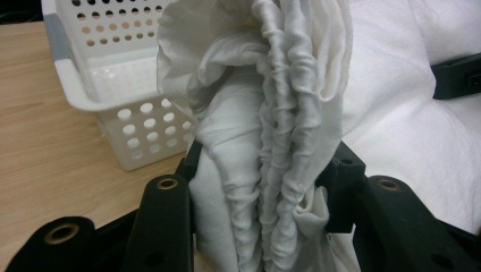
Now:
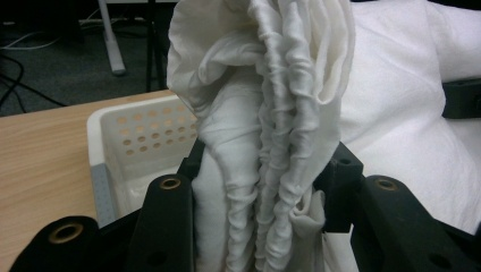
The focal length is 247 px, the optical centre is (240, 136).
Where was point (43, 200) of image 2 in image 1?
[12, 80]
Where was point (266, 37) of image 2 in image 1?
moved
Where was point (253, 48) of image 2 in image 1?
moved
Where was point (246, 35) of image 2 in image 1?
moved
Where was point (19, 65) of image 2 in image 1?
out of view
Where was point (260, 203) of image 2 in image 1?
moved
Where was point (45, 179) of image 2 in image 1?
[14, 68]
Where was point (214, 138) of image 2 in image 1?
moved
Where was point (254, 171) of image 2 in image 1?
moved
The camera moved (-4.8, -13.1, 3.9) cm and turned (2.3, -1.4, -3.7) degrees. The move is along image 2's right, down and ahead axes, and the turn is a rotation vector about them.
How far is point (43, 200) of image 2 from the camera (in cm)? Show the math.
In image 1: (12, 80)
Lens distortion: small
Without the rotation = (12, 80) rotated by (-2.3, 1.4, 3.7) degrees = (29, 78)
Shift in y = 78 - 200 = -122 px
Pixels from centre = 78 - 136 = -58 px
Depth = (focal length * move down - pixels from centre * move ahead) / shift = (247 * (-13.1) - (-58) * 3.9) / (-122) = (-3235.7 - (-226.2)) / (-122) = -3009.5 / (-122) = 24.7 cm
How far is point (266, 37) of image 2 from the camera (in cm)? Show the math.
In image 1: it moved, so can't triangulate
Depth ~ 6.4 cm
